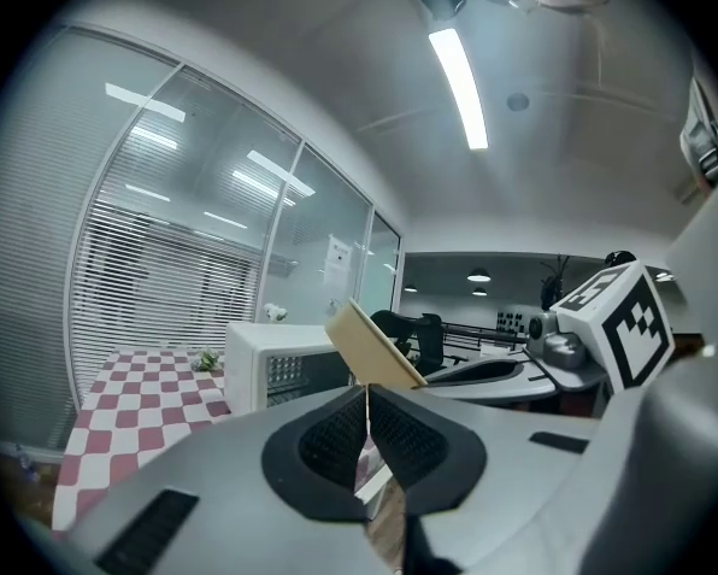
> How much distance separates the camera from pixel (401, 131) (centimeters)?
179.3 centimeters
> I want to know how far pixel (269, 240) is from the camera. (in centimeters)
110.8 centimeters
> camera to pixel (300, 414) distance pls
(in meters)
0.072 meters
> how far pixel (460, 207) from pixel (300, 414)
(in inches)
118.9 inches
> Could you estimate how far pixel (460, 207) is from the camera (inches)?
92.9 inches
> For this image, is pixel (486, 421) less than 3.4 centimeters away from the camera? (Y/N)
N
